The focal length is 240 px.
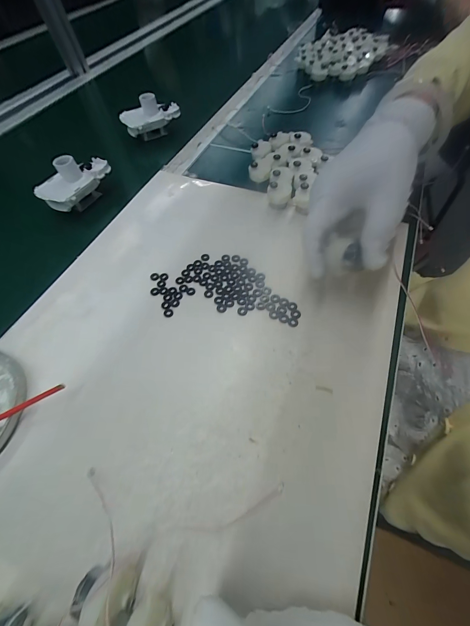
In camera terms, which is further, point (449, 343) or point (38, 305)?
point (38, 305)

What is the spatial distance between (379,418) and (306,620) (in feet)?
0.448

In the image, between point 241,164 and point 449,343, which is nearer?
point 449,343

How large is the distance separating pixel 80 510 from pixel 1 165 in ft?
3.733

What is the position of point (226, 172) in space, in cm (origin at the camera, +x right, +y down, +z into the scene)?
(-1.5, -25.7, 44.5)

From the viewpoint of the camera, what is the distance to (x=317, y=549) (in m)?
0.175

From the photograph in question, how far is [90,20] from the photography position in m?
0.882

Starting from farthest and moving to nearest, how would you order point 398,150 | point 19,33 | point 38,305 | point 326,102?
point 19,33 → point 326,102 → point 38,305 → point 398,150

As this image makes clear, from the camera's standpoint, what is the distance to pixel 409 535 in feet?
1.075

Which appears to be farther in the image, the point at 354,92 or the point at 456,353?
the point at 354,92

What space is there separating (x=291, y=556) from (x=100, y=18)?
1531 millimetres

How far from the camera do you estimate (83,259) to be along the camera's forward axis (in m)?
0.317

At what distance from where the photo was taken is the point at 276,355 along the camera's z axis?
0.798 feet

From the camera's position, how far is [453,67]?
8.39 inches

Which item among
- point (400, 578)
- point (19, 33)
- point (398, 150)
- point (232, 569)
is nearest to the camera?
point (232, 569)

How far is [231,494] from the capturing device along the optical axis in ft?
0.625

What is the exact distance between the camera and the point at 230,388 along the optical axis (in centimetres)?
23.1

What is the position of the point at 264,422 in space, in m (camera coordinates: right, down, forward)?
(0.026, 0.097, 0.215)

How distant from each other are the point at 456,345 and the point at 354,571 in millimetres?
190

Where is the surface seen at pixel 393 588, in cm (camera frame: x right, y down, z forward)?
(20.7, 35.9, 31.9)

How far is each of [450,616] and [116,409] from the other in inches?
17.94

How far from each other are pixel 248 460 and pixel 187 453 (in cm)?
5.1

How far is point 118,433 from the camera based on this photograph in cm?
21.7
